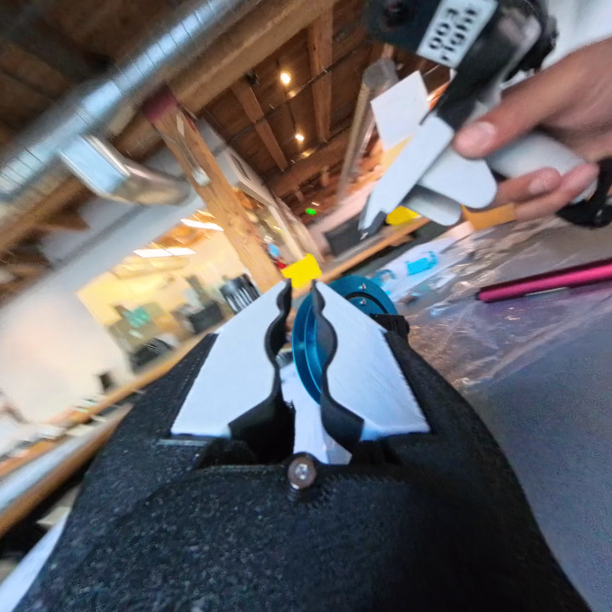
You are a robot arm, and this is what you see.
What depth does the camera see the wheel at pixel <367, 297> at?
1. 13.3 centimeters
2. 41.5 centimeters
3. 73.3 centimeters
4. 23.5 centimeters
4
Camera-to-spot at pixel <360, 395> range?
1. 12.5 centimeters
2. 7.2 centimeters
2
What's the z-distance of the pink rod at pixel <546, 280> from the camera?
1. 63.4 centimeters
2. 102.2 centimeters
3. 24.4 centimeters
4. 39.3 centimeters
3
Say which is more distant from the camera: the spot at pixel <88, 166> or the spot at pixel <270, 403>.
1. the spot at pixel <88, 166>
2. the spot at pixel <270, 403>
1
